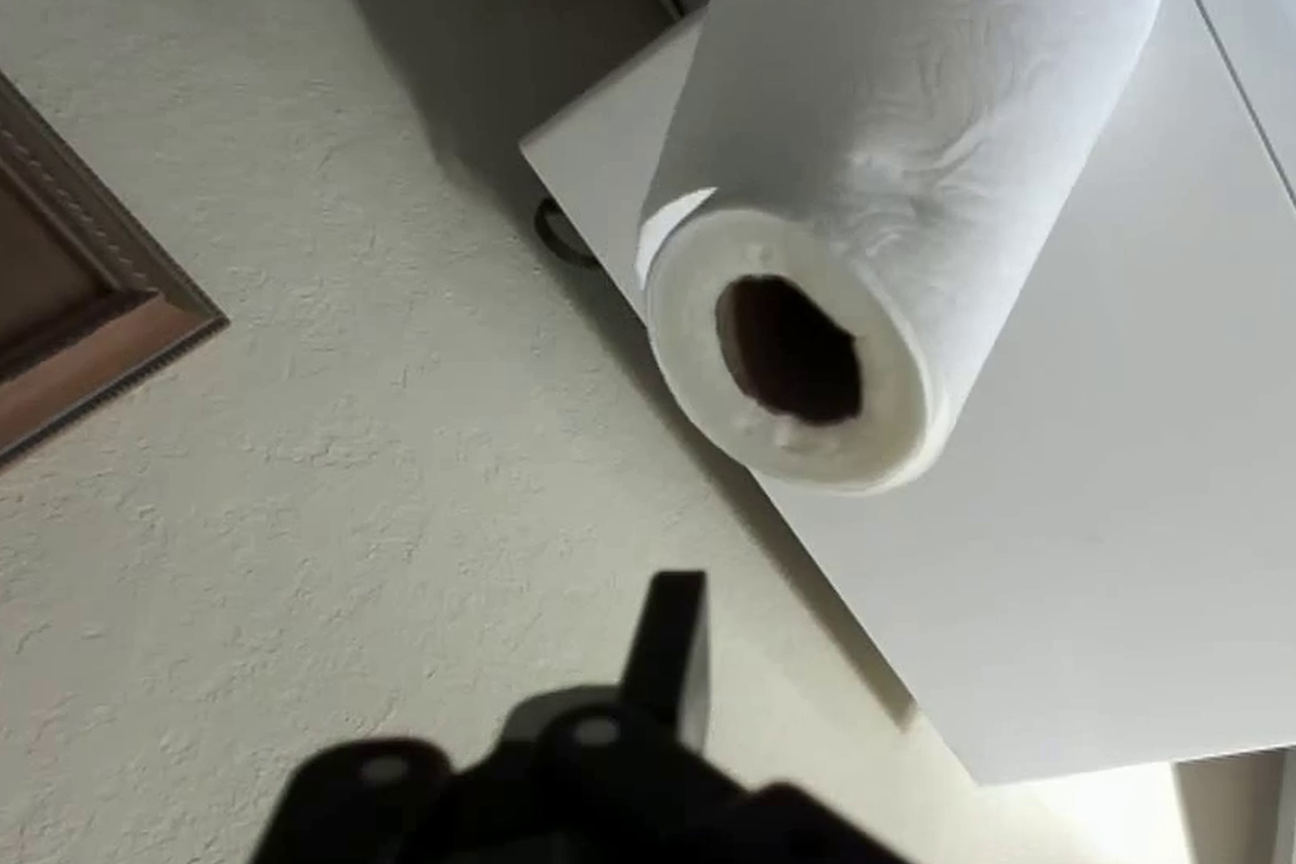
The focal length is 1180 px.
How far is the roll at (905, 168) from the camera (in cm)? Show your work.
Actual size ≈ 11.4 cm
Endpoints: (683, 85), (1055, 225)
Apparent size = sqrt((1055 - 683)^2 + (225 - 85)^2) = 397 px
Depth = focal length * actual size / apparent size = 1180 * 11.4 / 397 = 33.9 cm
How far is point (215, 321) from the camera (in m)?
0.574
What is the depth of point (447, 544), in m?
0.640
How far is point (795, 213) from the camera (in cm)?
29.5
